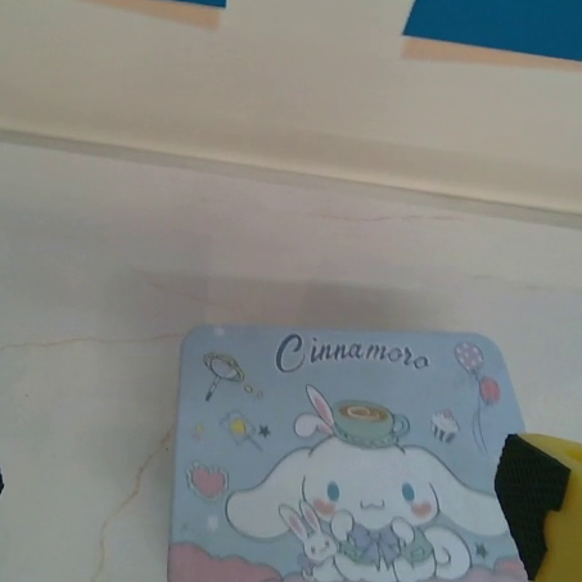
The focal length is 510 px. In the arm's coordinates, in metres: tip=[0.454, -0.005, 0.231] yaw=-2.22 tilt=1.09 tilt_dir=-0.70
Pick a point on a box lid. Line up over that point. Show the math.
Box lid: at (351, 468)
Going straight down, the gripper lands at: (209, 560)
Offset right in the image ≈ 0.063 m
Offset up in the image ≈ 0.038 m
Image right, in the arm's axes = (cos(yaw), sin(yaw)) = (cos(-2.22), sin(-2.22)) = (-0.605, -0.797)
Image up, in the arm's axes = (-sin(yaw), cos(yaw)) = (0.797, -0.605)
Move = offset right × image right + offset up × image up = 0.063 × (-0.605, -0.797) + 0.038 × (0.797, -0.605) = (-0.008, -0.073) m
Goal = tip + move = (0.454, -0.005) + (-0.008, -0.073) = (0.446, -0.078) m
Distance to move = √((-0.008)² + (-0.073)²) = 0.073 m
Lined up to begin with (within 0.02 m)? 0.073 ≥ 0.02, so no
